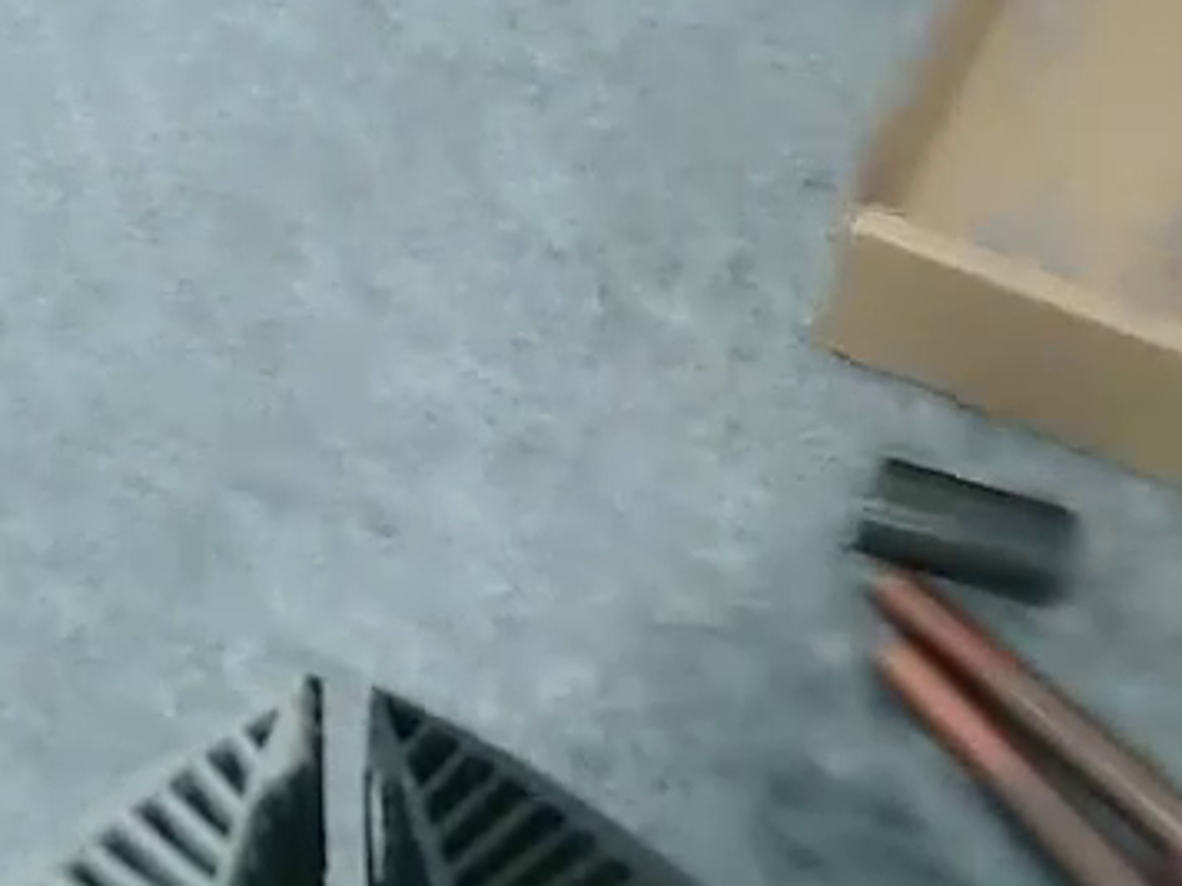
The physical width of the loose sleeve comes out to 16 millimetres.
Taking its longest dimension, the loose sleeve measures about 34 millimetres.
The straight-line distance between the loose sleeve at [967, 532] and the cardboard box at [1143, 396] is 34 millimetres.
